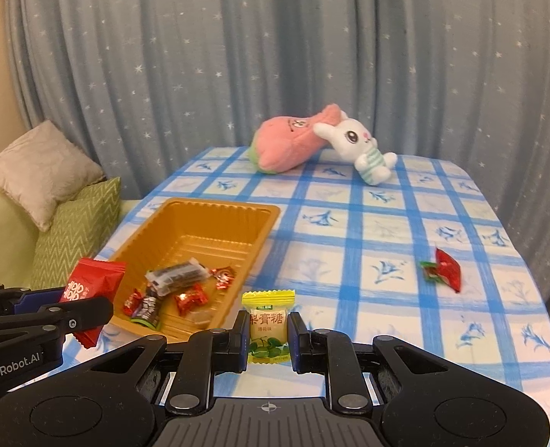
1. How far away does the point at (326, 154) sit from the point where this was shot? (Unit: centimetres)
79.7 centimetres
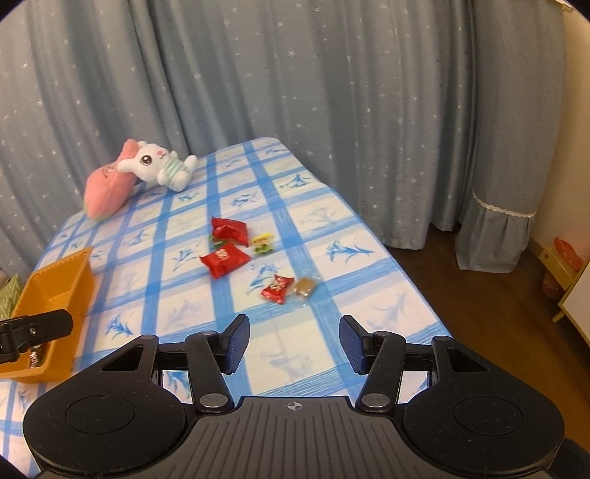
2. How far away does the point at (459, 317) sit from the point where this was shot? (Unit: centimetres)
104.2 centimetres
